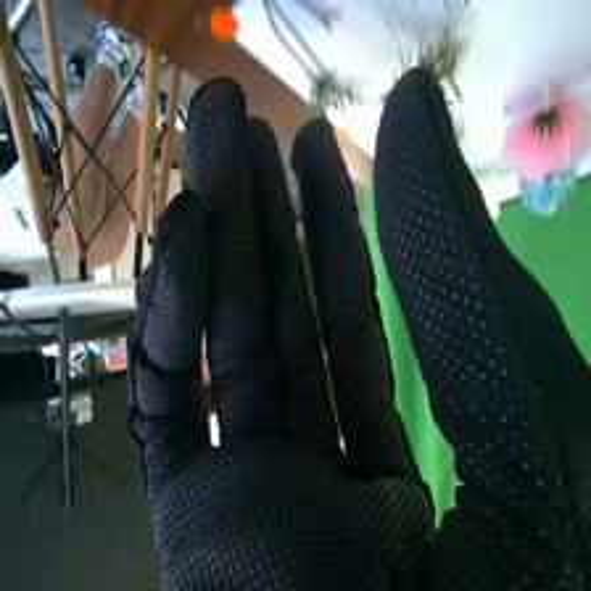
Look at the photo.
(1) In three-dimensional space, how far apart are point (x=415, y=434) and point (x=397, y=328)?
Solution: About 0.3m apart.
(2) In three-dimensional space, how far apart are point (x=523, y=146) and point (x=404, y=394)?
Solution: About 1.2m apart.
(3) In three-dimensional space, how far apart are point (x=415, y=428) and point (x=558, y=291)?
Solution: About 0.6m apart.
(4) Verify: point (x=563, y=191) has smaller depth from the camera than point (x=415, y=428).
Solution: Yes.
